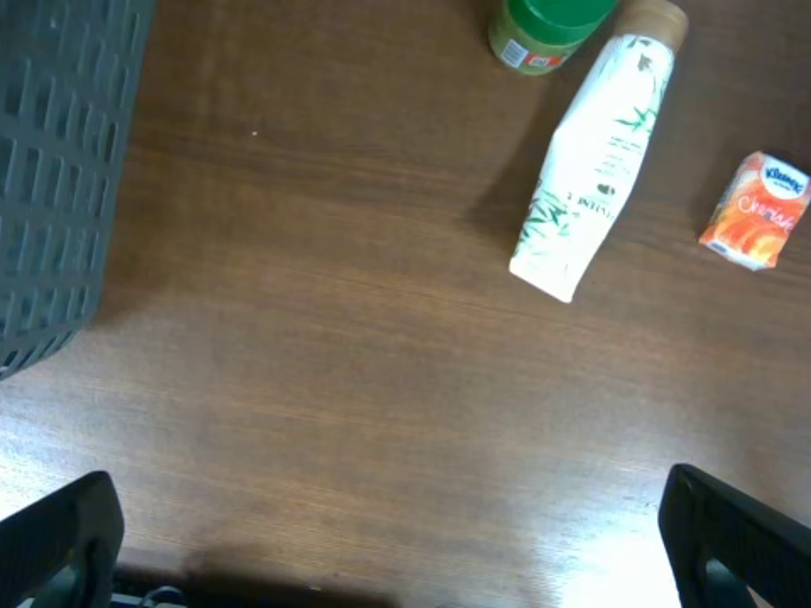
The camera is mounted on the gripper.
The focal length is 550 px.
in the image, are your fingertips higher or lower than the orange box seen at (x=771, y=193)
lower
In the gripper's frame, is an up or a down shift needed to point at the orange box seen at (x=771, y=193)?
down
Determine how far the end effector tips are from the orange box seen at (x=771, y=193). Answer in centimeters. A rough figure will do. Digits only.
43
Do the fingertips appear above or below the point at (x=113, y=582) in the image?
above
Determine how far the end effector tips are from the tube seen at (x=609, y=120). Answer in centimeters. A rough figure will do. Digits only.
36
